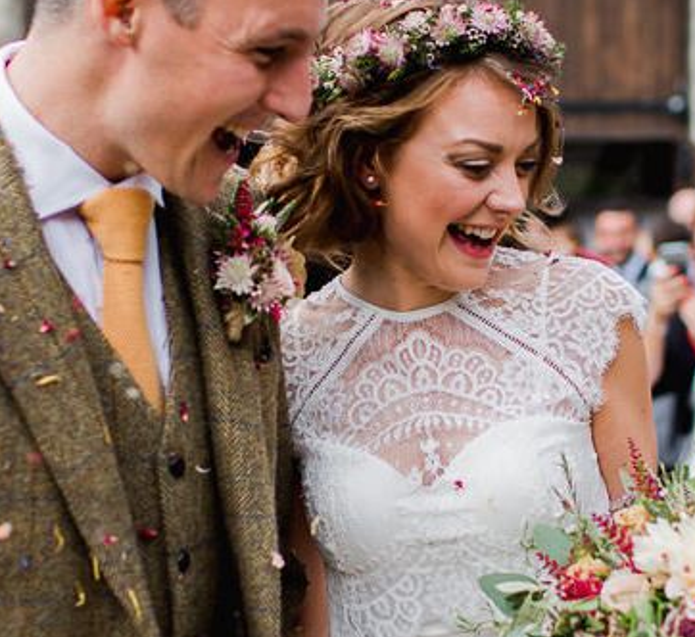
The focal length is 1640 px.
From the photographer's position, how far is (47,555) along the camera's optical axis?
84.0 inches

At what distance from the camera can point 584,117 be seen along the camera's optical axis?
1297cm

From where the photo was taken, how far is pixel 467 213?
9.71ft

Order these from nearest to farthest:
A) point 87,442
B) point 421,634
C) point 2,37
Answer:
1. point 87,442
2. point 421,634
3. point 2,37

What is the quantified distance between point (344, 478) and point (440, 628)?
0.32m

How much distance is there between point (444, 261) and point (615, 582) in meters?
0.84

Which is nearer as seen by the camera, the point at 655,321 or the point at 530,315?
the point at 530,315

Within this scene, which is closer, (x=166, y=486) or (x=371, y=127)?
(x=166, y=486)

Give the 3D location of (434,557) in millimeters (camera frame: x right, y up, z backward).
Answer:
(158, -432, -2940)

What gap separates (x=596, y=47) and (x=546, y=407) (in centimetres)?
1039

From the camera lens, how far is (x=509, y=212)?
2942mm

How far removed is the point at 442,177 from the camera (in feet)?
9.75

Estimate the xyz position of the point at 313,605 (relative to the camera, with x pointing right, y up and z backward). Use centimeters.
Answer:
(-7, -56, -316)

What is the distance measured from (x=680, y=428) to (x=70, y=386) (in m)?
4.79

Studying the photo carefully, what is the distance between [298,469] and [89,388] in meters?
0.95

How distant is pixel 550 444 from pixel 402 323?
395 millimetres

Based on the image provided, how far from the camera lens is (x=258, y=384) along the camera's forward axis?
8.04ft

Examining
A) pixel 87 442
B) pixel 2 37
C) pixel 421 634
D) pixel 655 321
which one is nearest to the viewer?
pixel 87 442

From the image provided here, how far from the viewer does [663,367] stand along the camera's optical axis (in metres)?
6.52

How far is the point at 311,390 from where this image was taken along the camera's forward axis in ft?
10.2

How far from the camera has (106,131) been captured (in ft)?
7.48

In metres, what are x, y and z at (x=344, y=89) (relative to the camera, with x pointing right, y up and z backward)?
(0.00, 0.43, -3.06)

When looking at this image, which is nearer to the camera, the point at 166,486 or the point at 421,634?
the point at 166,486
